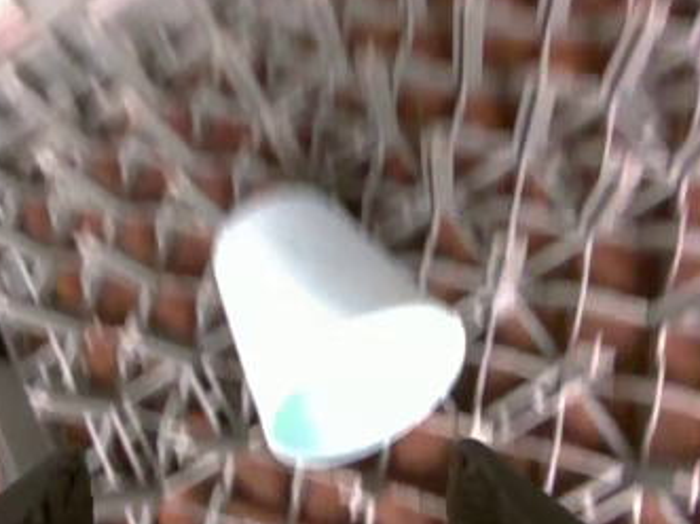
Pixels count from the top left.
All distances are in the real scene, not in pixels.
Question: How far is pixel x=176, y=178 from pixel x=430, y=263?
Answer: approx. 6.3 in

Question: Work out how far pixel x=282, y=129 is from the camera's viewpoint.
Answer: approx. 15.7 in

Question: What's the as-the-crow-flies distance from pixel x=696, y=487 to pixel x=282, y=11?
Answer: approx. 13.1 in

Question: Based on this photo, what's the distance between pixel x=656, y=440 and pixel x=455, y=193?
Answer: approx. 5.9 in

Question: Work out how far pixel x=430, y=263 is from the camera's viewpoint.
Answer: approx. 14.4 in

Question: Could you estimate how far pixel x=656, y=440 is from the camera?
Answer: approx. 13.4 in

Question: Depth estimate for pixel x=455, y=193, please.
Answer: approx. 14.8 in

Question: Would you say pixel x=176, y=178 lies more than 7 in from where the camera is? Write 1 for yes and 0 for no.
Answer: 1

